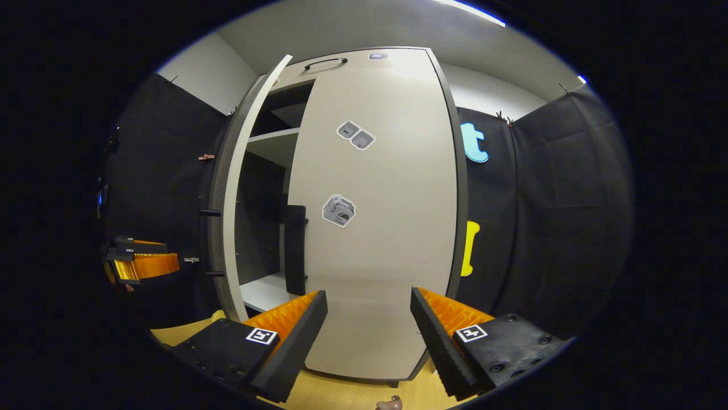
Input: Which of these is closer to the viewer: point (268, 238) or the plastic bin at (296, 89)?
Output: not in frame
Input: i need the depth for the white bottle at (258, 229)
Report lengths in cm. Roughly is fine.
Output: white bottle not visible
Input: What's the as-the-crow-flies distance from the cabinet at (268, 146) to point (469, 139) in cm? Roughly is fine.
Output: ~100 centimetres
